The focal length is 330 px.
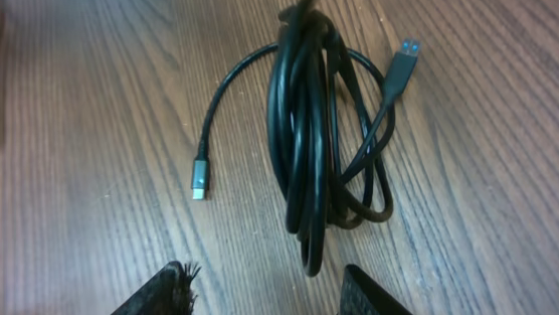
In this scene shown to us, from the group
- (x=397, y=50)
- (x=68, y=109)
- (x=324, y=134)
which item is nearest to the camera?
(x=324, y=134)

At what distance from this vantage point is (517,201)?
190 millimetres

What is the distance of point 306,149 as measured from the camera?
11.6 centimetres

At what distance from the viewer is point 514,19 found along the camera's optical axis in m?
0.22

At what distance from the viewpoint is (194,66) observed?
0.27 m

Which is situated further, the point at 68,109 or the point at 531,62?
the point at 68,109

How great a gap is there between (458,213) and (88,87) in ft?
1.01

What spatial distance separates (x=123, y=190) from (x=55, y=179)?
7.0 cm

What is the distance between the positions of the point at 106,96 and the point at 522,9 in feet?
1.06

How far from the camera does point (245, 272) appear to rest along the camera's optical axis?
8.42 inches

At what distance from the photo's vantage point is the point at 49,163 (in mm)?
275

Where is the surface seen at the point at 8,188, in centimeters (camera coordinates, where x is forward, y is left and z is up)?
(27.9, 24.0, -2.8)

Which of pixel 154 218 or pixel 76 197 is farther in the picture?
pixel 76 197

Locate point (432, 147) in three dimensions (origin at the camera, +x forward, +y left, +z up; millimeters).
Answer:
(209, -97, 6)

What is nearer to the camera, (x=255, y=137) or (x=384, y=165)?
(x=384, y=165)

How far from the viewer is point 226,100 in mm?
252

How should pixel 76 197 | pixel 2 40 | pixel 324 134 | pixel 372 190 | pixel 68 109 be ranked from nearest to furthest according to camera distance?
pixel 324 134 → pixel 372 190 → pixel 76 197 → pixel 68 109 → pixel 2 40

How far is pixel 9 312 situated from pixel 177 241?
15.2cm

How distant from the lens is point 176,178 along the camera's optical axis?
244mm

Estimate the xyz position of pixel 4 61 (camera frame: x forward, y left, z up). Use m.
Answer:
(0.324, 0.281, 0.098)

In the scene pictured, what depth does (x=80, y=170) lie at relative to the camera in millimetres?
266

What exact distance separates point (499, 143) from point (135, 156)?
0.26 meters

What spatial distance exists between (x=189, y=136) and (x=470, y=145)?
19.4 cm
